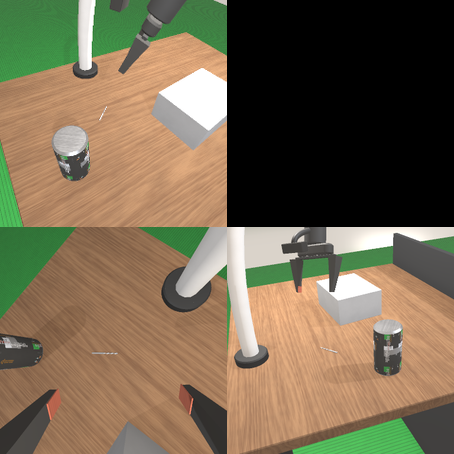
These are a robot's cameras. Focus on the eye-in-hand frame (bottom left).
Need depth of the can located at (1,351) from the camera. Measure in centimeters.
Approximately 20.6 cm.
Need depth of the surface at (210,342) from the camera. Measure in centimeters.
Approximately 23.0 cm.
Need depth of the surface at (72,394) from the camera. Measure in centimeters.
Approximately 27.2 cm.
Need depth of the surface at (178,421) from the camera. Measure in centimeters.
Approximately 22.6 cm.
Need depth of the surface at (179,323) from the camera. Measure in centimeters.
Approximately 24.5 cm.
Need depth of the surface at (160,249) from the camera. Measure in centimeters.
Approximately 27.1 cm.
